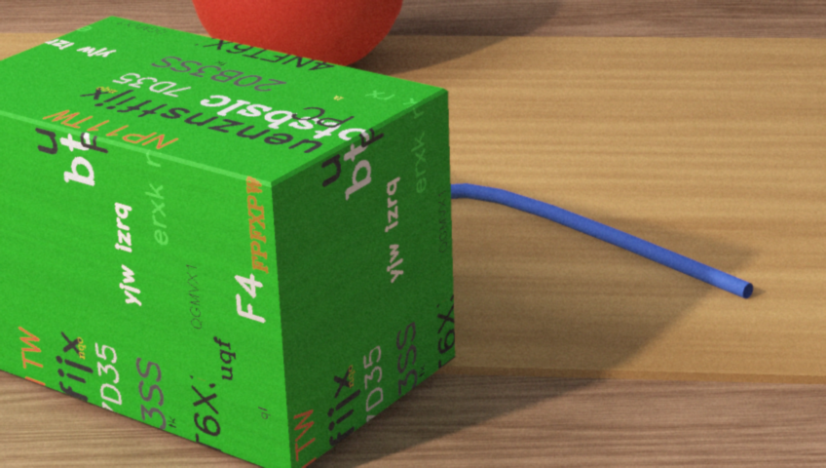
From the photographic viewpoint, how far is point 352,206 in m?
0.450

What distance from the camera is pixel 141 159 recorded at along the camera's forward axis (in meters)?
0.444

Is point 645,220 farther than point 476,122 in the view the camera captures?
No

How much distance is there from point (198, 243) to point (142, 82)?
61 millimetres

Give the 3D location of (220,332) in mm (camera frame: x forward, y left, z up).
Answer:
(450, 46, -24)

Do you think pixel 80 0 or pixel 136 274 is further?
pixel 80 0

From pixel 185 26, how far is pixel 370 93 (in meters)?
0.318

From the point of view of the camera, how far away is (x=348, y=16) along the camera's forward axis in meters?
0.674

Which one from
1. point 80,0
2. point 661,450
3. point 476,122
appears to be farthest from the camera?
point 80,0

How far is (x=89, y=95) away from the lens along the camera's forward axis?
47.7 centimetres

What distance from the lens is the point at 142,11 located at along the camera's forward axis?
31.30 inches

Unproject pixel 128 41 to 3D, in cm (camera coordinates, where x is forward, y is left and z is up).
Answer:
(51.4, 7.8, 5.2)

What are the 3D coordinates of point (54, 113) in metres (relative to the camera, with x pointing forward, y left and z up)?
(0.466, 0.089, 0.030)

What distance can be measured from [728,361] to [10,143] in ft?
0.640

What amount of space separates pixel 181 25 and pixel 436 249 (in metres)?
0.320

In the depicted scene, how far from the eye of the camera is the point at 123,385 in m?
0.480

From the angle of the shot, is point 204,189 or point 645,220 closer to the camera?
point 204,189

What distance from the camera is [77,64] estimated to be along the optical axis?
498 millimetres

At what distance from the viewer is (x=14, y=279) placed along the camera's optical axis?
1.608ft

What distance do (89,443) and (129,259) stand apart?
52 millimetres

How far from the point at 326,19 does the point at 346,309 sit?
0.234 meters

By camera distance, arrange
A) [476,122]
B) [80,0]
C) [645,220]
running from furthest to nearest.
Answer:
[80,0] > [476,122] > [645,220]

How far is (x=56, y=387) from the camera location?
19.55 inches
